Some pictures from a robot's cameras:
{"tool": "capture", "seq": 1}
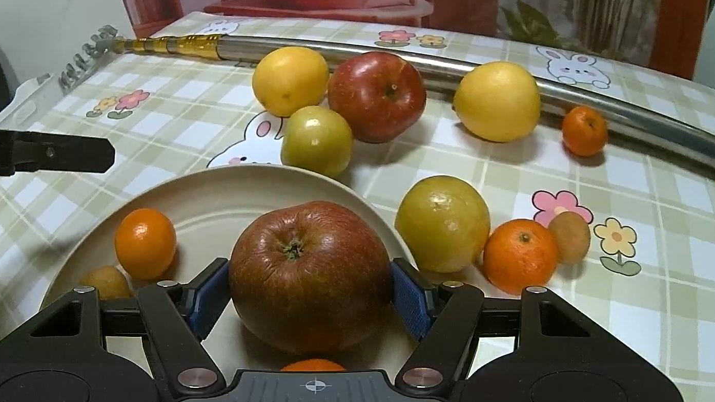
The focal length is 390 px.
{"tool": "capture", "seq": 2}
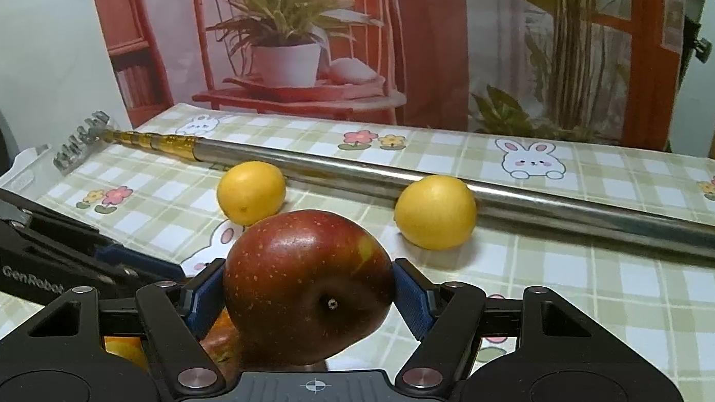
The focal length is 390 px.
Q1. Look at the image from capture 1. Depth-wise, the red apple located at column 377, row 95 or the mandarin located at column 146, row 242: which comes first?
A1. The mandarin

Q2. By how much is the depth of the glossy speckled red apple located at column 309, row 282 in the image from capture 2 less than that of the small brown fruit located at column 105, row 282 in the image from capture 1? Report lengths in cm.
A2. 4.5 centimetres

